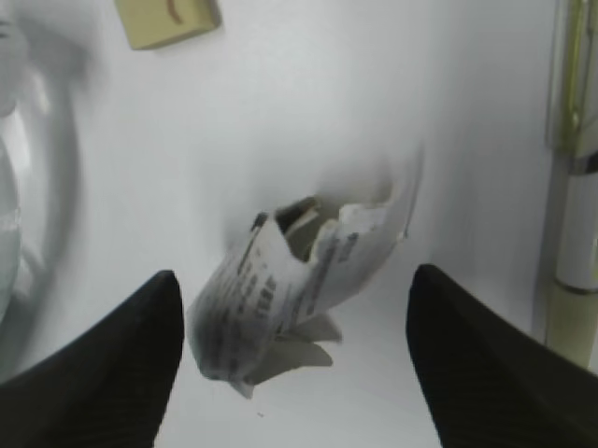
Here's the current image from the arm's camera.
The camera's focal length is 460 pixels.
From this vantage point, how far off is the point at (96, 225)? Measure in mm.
About 148 millimetres

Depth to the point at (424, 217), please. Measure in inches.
About 5.1 inches

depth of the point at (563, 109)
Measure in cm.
About 11.4 centimetres

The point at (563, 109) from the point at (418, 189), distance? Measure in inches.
About 1.6 inches

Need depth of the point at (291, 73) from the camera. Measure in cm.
About 12.4 centimetres

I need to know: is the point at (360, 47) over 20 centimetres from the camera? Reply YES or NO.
NO

